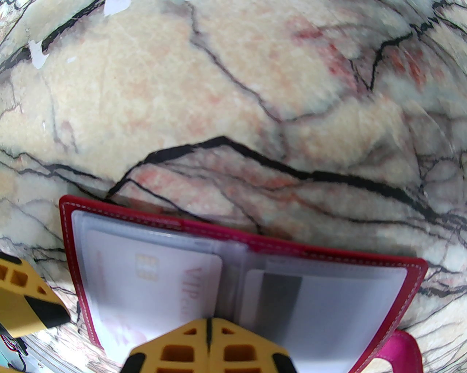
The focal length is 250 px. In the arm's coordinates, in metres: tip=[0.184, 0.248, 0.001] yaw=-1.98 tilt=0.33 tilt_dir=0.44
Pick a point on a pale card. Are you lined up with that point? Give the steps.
Pale card: pixel (157, 287)
Going straight down, the gripper lands at: (218, 305)
Gap right in the image ≈ -0.022 m
Gap up in the image ≈ 0.011 m
Image right, in the arm's axes = (cos(yaw), sin(yaw)) = (cos(-1.98), sin(-1.98)) = (-0.398, -0.917)
Image up, in the arm's axes = (-sin(yaw), cos(yaw)) = (0.917, -0.398)
Move = gap right × image right + gap up × image up = -0.022 × (-0.398, -0.917) + 0.011 × (0.917, -0.398) = (0.019, 0.016) m
New position = tip + move = (0.184, 0.248) + (0.019, 0.016) = (0.203, 0.264) m
Length of the move = √(0.019² + 0.016²) = 0.025 m
Lined up (within 0.02 m)? 0.025 ≥ 0.02, so no
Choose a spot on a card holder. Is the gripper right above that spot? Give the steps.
Card holder: pixel (255, 244)
Going straight down, the gripper lands at: (218, 305)
Gap right in the image ≈ 0.013 m
Gap up in the image ≈ 0.033 m
Image right, in the arm's axes = (cos(yaw), sin(yaw)) = (cos(-1.98), sin(-1.98)) = (-0.398, -0.917)
Image up, in the arm's axes = (-sin(yaw), cos(yaw)) = (0.917, -0.398)
Move = gap right × image right + gap up × image up = 0.013 × (-0.398, -0.917) + 0.033 × (0.917, -0.398) = (0.025, -0.025) m
New position = tip + move = (0.184, 0.248) + (0.025, -0.025) = (0.209, 0.223) m
Length of the move = √(0.025² + (-0.025)²) = 0.035 m
Lined up (within 0.02 m)? 0.035 ≥ 0.02, so no
